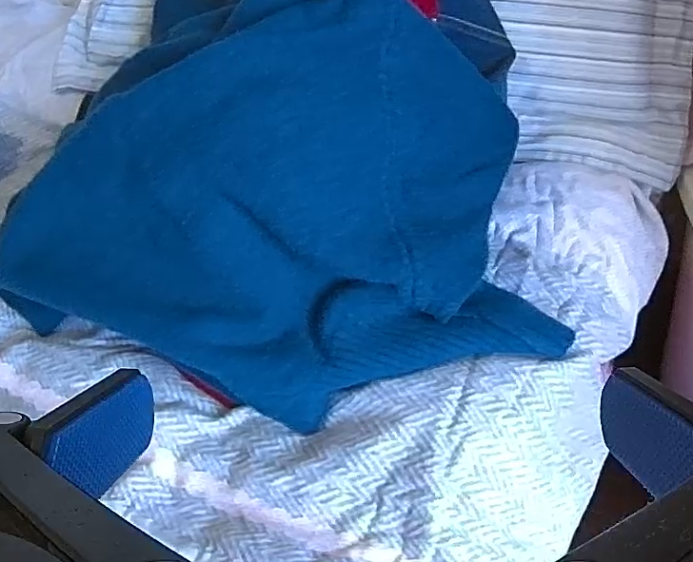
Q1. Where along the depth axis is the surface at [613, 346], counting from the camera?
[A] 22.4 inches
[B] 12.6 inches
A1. A

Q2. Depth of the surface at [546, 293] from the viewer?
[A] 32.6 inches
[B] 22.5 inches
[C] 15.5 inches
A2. B

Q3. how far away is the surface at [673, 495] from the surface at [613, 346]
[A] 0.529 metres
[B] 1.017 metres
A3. A

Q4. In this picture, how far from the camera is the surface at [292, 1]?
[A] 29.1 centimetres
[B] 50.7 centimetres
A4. B

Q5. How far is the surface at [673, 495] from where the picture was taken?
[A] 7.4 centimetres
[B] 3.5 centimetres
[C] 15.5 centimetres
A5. A

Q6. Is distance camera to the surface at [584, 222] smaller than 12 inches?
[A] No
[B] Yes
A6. A

